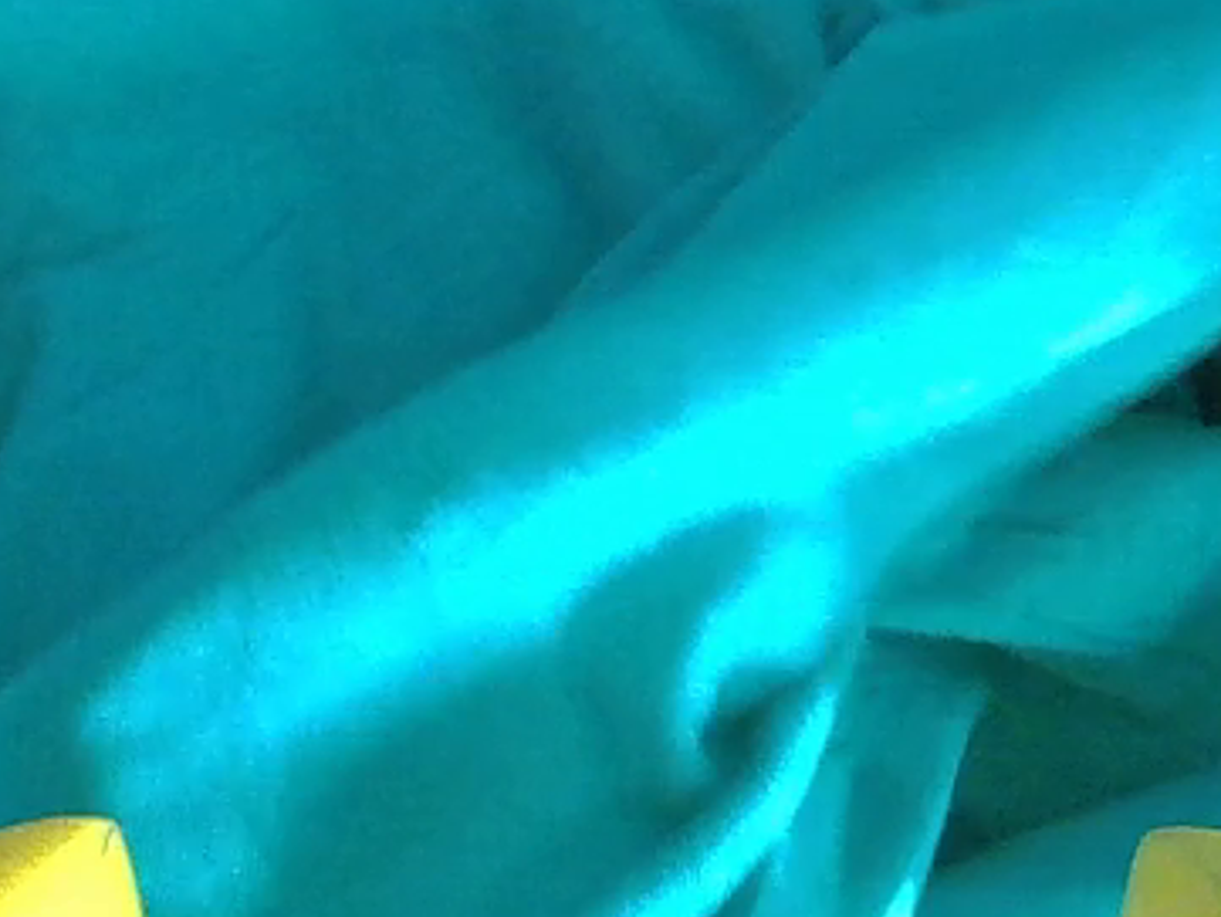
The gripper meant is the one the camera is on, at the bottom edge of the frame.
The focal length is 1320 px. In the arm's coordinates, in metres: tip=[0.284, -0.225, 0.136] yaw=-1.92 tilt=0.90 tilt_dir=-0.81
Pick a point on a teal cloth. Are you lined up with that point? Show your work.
Teal cloth: pixel (634, 482)
Going straight down, the gripper lands at: (463, 879)
Gap right in the image ≈ 0.006 m
Gap up in the image ≈ 0.033 m
Image right, in the arm's axes = (cos(yaw), sin(yaw)) = (cos(-1.92), sin(-1.92)) = (-0.342, -0.940)
Image up, in the arm's axes = (-sin(yaw), cos(yaw)) = (0.940, -0.342)
Move = gap right * image right + gap up * image up = 0.006 * (-0.342, -0.940) + 0.033 * (0.940, -0.342) = (0.029, -0.017) m
Goal = tip + move = (0.284, -0.225) + (0.029, -0.017) = (0.313, -0.242) m
Distance to move = sqrt(0.029^2 + (-0.017)^2) = 0.034 m
Lined up (within 0.02 m)? 0.034 >= 0.02, so no
